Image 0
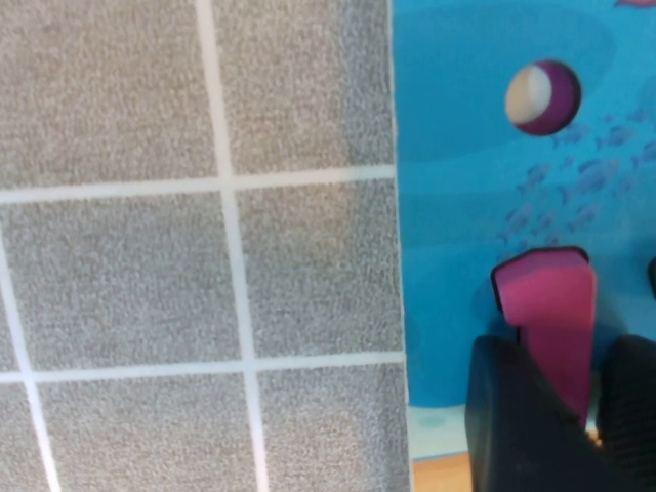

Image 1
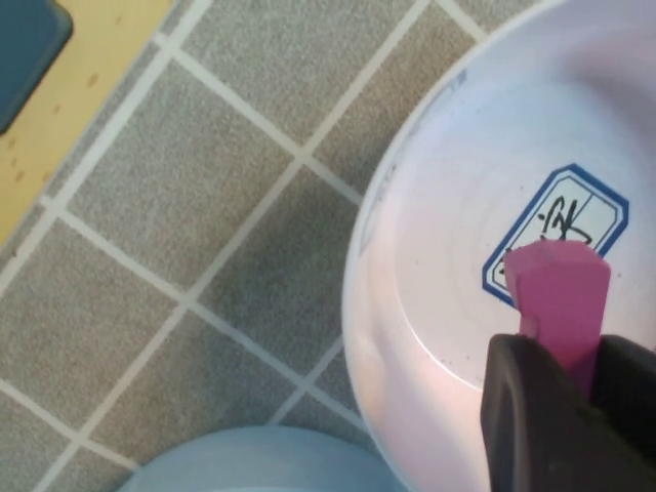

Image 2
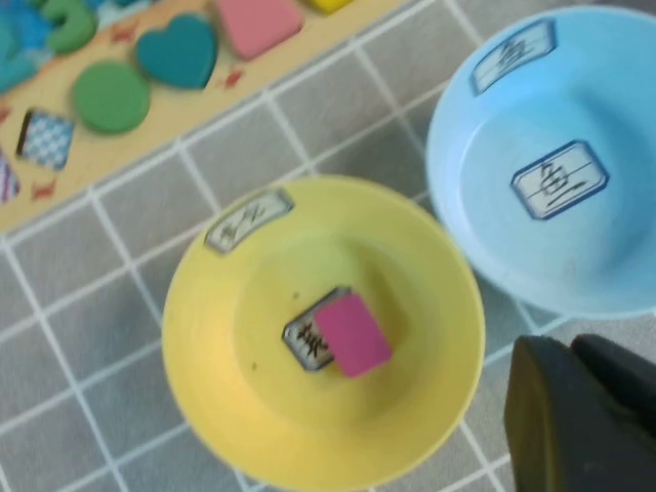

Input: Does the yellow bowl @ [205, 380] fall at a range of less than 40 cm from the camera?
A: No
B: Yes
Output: B
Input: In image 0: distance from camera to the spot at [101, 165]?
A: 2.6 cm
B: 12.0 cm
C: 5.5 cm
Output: B
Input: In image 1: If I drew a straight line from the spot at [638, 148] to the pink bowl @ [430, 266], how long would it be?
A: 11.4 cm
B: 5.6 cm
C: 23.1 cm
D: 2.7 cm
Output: B
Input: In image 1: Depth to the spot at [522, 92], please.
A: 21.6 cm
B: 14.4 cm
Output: B
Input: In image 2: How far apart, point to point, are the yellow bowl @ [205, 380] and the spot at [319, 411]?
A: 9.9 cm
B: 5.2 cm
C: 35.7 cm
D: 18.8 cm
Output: B
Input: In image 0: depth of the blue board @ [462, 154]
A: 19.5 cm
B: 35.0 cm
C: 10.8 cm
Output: C
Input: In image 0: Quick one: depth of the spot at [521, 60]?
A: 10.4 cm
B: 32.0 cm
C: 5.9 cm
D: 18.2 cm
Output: A
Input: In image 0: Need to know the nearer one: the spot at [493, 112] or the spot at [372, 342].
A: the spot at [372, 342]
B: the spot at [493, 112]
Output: B
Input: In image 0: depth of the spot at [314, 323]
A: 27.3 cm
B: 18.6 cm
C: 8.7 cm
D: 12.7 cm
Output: D
